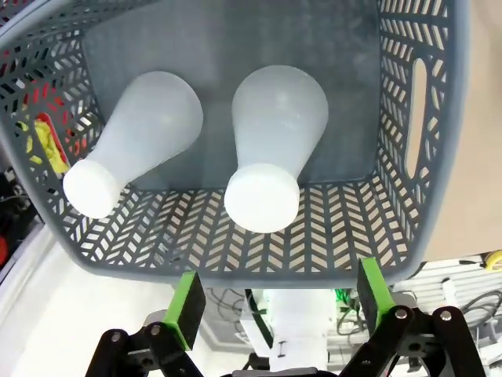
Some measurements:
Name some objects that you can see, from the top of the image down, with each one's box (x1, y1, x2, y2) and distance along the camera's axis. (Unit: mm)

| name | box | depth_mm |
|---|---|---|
| gray plastic basket | [0, 0, 468, 287] | 189 |
| white plastic bottle | [224, 66, 329, 233] | 183 |
| white plastic bottle | [64, 71, 203, 218] | 205 |

